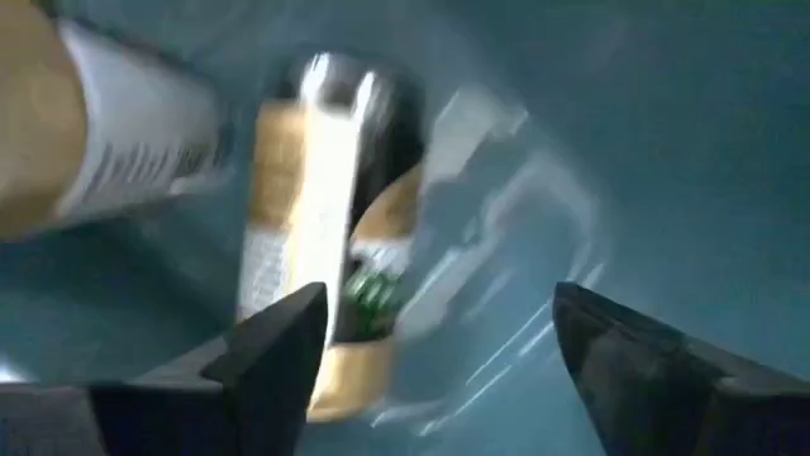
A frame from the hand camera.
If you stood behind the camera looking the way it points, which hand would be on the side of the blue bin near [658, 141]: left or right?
right

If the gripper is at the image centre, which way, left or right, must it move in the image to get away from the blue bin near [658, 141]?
left

